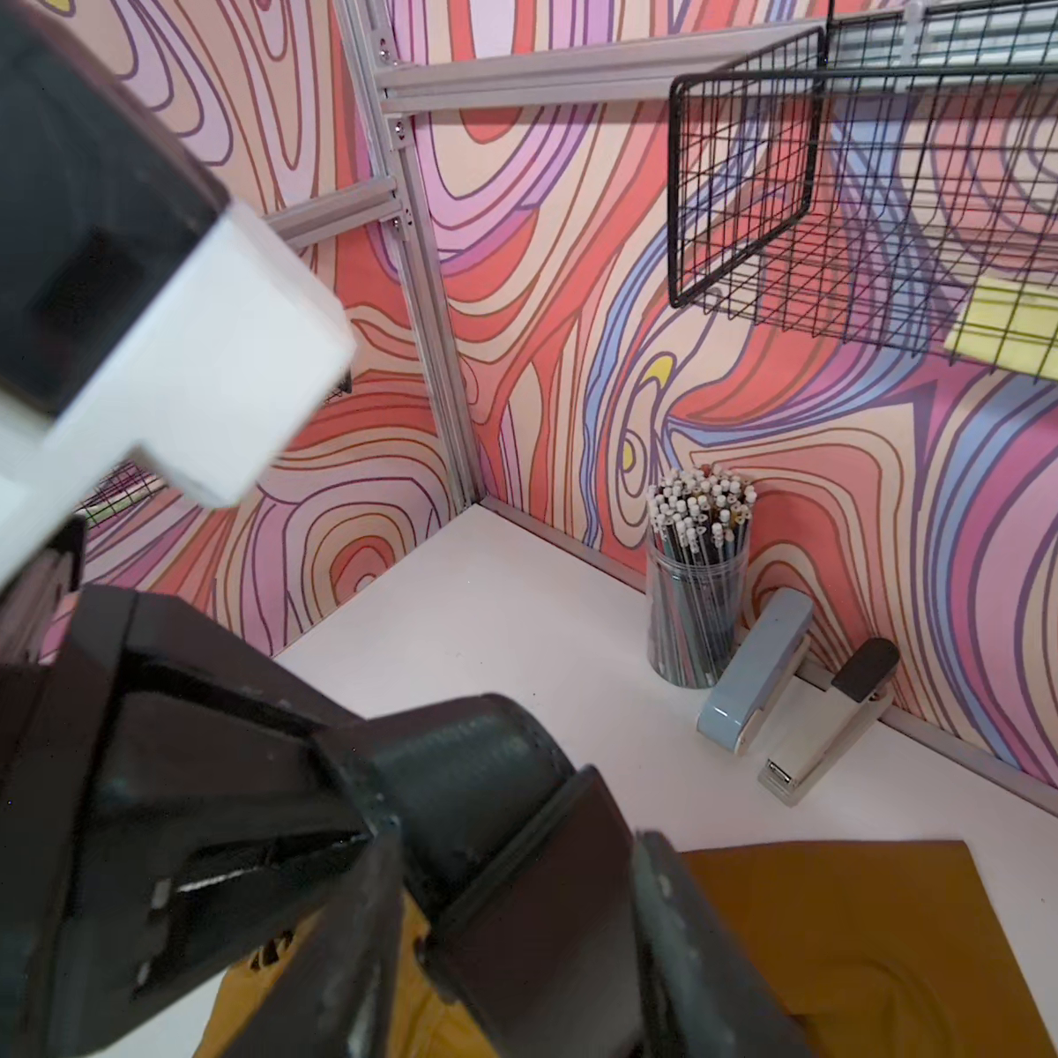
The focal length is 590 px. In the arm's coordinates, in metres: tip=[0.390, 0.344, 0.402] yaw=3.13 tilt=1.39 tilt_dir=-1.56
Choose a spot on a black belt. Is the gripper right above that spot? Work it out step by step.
Black belt: pixel (484, 760)
Spot straight below the gripper: below the picture
Error right in the picture ≈ -0.009 m
Error up in the picture ≈ 0.023 m
Picture right, in the arm's axes = (cos(yaw), sin(yaw)) = (cos(3.13), sin(3.13)) = (-1.000, 0.012)
Picture up, in the arm's axes = (-sin(yaw), cos(yaw)) = (-0.012, -1.000)
Move = error right × picture right + error up × picture up = -0.009 × (-1.000, 0.012) + 0.023 × (-0.012, -1.000) = (0.009, -0.023) m
Target = tip + move = (0.390, 0.344) + (0.009, -0.023) = (0.399, 0.321) m
Length of the move = √(0.009² + (-0.023)²) = 0.025 m
Lined up (within 0.02 m)? 0.025 ≥ 0.02, so no
